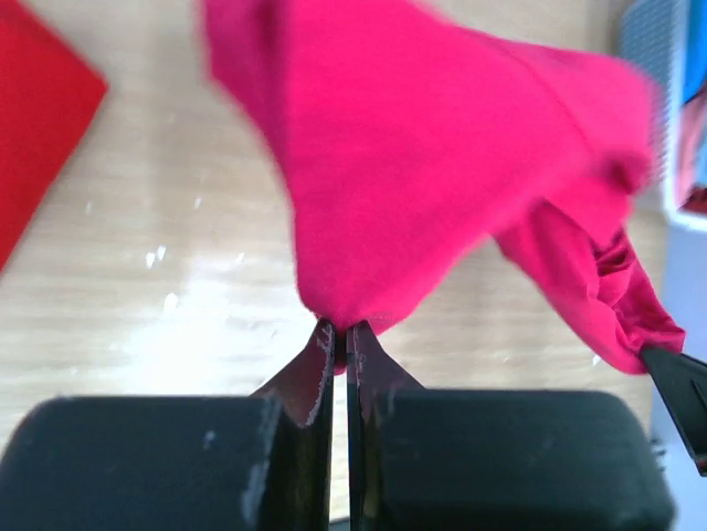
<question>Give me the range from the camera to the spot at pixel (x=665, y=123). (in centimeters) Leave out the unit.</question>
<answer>52.5</answer>
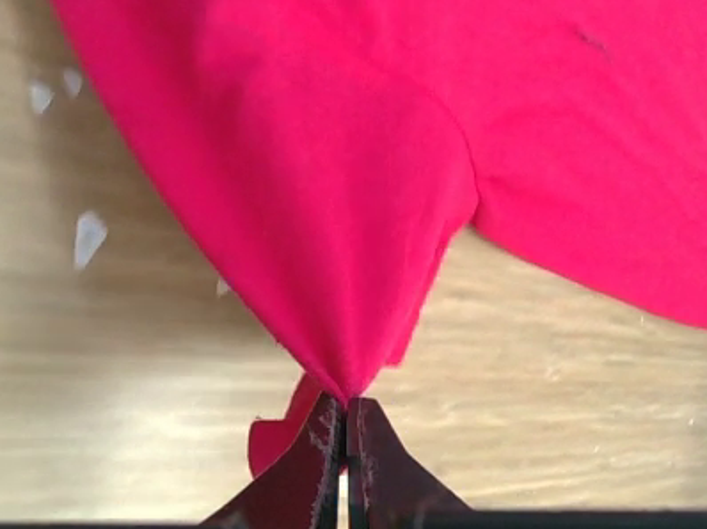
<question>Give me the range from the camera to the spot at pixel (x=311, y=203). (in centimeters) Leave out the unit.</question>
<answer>20.9</answer>
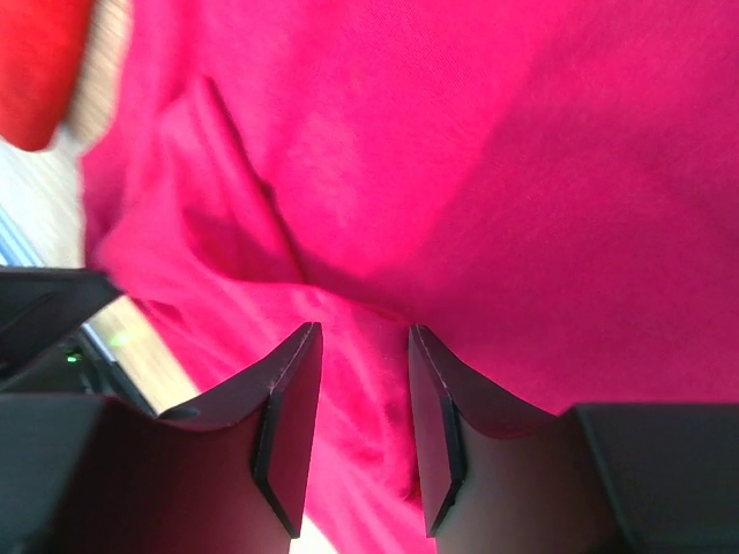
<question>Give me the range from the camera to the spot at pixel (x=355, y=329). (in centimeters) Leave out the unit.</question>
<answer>15.8</answer>
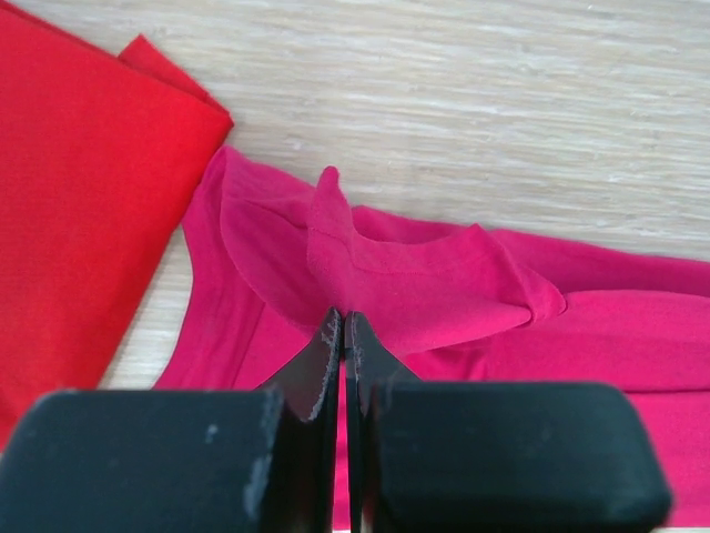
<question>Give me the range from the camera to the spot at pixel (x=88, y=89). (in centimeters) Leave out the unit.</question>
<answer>27.5</answer>
